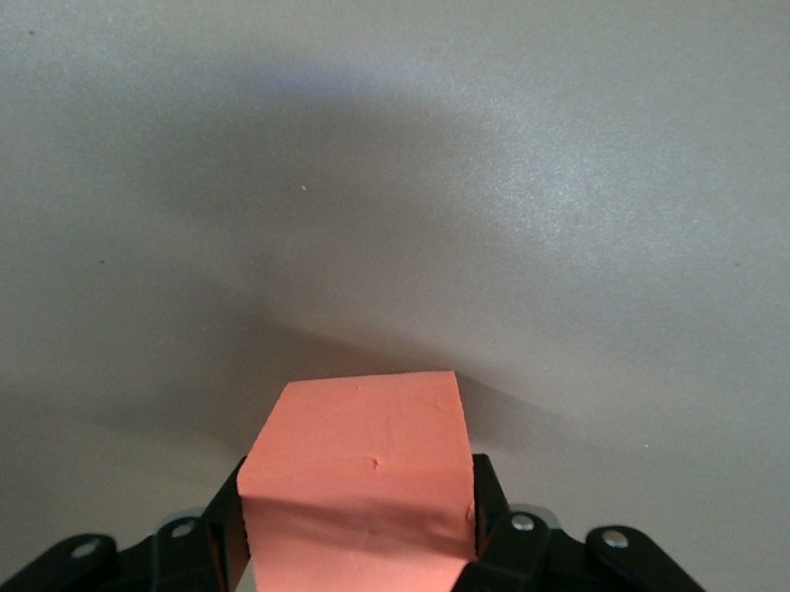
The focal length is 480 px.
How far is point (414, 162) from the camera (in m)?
0.158
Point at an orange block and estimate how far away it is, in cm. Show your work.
Position in the image: (358, 481)
Edges: (237, 482), (472, 482)
Apparent size = 472 - 237 = 235 px
Actual size ~ 6.2 cm
Depth = focal length * actual size / apparent size = 480 * 6.2 / 235 = 12.7 cm
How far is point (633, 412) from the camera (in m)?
0.179
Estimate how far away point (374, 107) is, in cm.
15.4
